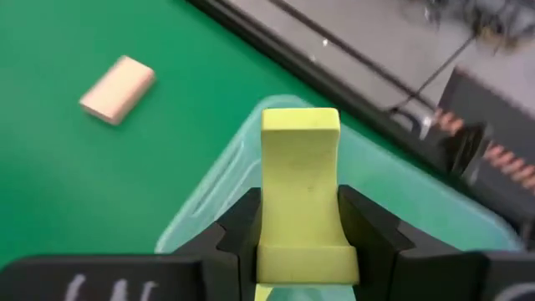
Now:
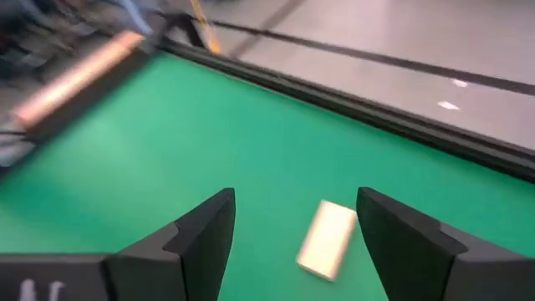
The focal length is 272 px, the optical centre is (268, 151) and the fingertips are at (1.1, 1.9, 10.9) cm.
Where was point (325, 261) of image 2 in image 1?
[109, 105]
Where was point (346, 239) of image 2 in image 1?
[136, 89]
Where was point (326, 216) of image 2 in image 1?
[122, 68]
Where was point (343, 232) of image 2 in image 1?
[134, 83]
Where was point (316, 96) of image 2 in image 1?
out of view
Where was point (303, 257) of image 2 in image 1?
[88, 98]
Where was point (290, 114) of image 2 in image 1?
out of view
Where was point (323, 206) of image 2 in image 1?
[123, 60]
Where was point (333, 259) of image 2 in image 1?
[117, 104]
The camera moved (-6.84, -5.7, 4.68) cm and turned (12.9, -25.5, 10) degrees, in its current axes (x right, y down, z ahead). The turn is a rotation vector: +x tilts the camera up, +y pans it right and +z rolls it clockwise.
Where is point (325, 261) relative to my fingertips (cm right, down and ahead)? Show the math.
In image 1: (109, 105)
Lens distortion: small
Without the rotation = (109, 105) rotated by (-12.9, 25.5, -10) degrees = (246, 184)
Parallax in x = 246 − 325 = -79 px
Pixels from centre = 246 − 268 = -22 px
Depth = (focal length × move right − pixels from centre × move ahead) / parallax = (272 × (-6.84) − (-22) × 4.68) / (-79) = (-1860.48 − (-102.96)) / (-79) = -1757.52 / (-79) = 22.2 cm
Right of the camera = (x − centre x) × depth / focal length = (325 − 268) × 22.2 / 272 = 4.7 cm
Down from the camera = (y − centre y) × depth / focal length = (261 − 151) × 22.2 / 272 = 9.0 cm
From the fingertips = (right, down, depth) − fingertips = (4.7, 9.0, 22.2) − (1.1, 1.9, 10.9) = (3.6, 7.1, 11.3) cm
If I closed now, would that point be between the fingertips? no
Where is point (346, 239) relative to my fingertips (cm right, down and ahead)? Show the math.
In image 1: (136, 89)
Lens distortion: small
Without the rotation = (136, 89) rotated by (-12.9, 25.5, -10) degrees = (265, 166)
Parallax in x = 265 − 346 = -81 px
Pixels from centre = 265 − 268 = -3 px
Depth = (focal length × move right − pixels from centre × move ahead) / parallax = (272 × (-6.84) − (-3) × 4.68) / (-81) = (-1860.48 − (-14.04)) / (-81) = -1846.44 / (-81) = 22.8 cm
Right of the camera = (x − centre x) × depth / focal length = (346 − 268) × 22.8 / 272 = 6.5 cm
Down from the camera = (y − centre y) × depth / focal length = (239 − 151) × 22.8 / 272 = 7.4 cm
From the fingertips = (right, down, depth) − fingertips = (6.5, 7.4, 22.8) − (1.1, 1.9, 10.9) = (5.4, 5.5, 11.9) cm
If I closed now, would that point be between the fingertips? no
